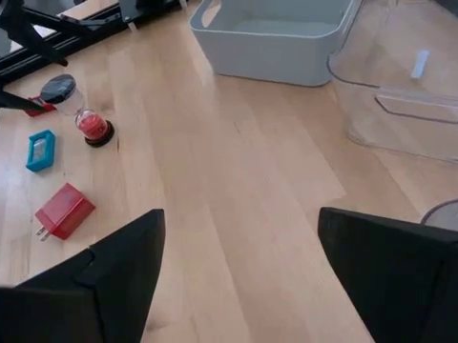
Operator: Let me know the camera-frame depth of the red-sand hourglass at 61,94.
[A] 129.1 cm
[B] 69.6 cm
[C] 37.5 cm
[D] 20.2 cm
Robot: C
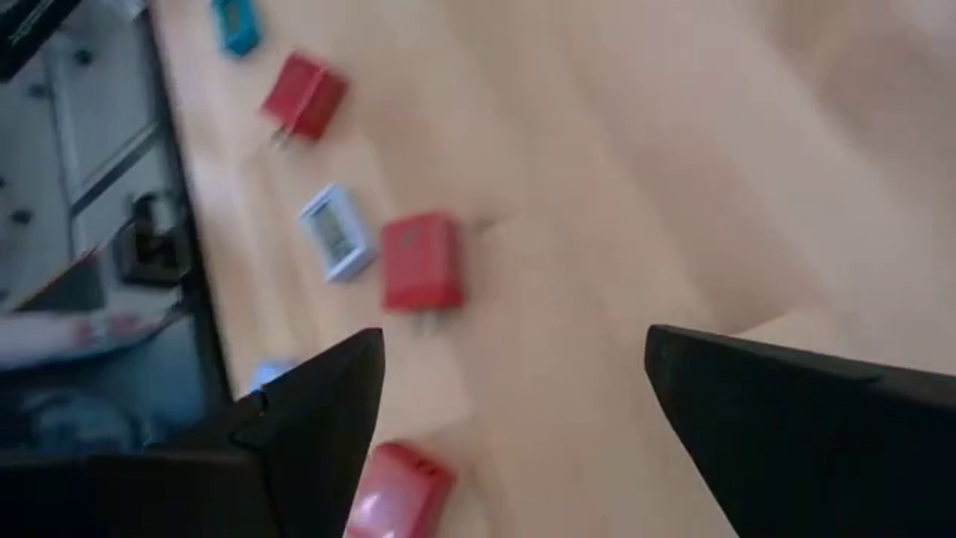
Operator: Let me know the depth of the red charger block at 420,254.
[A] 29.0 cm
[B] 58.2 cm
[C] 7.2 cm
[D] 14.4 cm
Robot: A
